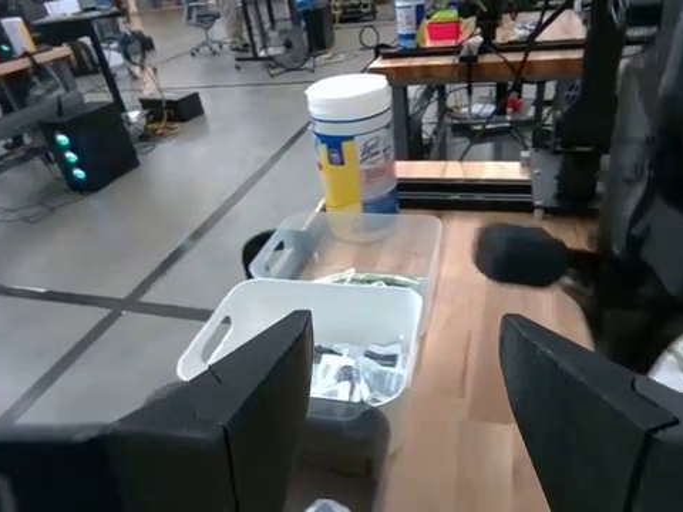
1. Tell me how much more distant pixel (128, 151) is than pixel (306, 204). (Unit: centimetres)
~81 centimeters
2. Depth-wise, pixel (232, 231) or pixel (189, 81): which comes first?
pixel (232, 231)
3. From where this photo was taken, how far away is pixel (108, 270) in centimetres?
~235 centimeters
